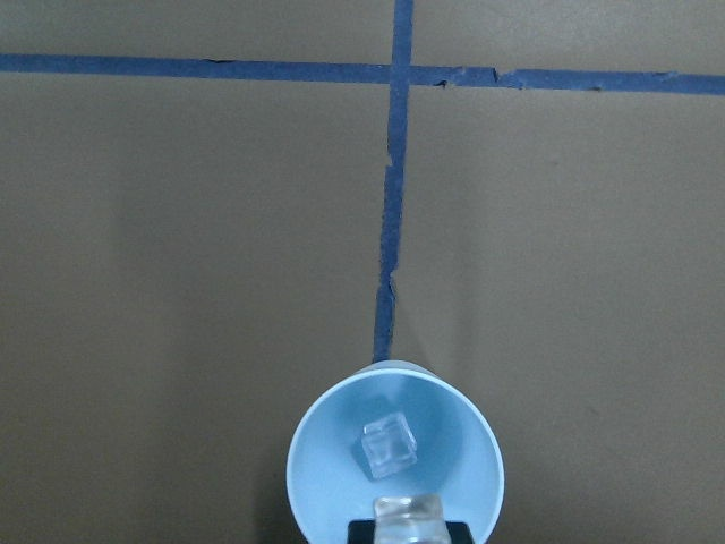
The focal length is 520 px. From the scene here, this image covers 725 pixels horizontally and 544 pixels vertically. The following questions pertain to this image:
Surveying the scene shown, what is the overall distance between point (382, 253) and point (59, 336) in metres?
0.18

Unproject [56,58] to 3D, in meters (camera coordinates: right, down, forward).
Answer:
(-0.166, -0.114, 0.281)

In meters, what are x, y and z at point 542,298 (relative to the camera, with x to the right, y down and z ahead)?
(0.089, 0.014, 0.262)

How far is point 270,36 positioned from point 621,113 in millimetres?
182

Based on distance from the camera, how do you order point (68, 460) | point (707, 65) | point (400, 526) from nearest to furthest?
1. point (400, 526)
2. point (707, 65)
3. point (68, 460)

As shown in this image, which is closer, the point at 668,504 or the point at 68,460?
the point at 668,504

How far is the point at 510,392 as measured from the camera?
0.26 meters

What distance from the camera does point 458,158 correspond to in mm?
265

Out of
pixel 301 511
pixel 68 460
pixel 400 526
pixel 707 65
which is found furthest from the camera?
pixel 68 460

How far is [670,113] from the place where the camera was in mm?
258

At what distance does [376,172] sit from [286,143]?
0.163 ft

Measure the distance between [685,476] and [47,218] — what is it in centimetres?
35.5

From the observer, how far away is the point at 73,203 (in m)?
0.28

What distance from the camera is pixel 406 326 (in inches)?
10.52

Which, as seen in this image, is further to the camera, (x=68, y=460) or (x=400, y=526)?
(x=68, y=460)

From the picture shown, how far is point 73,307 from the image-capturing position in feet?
0.92

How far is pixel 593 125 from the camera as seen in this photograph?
0.26m

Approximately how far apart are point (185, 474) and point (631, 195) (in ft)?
0.88

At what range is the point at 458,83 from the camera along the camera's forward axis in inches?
10.45

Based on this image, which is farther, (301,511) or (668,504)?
(668,504)

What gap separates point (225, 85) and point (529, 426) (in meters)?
0.23

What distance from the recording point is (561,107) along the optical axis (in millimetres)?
262

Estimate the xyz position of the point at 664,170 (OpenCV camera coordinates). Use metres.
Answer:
(0.148, -0.049, 0.258)
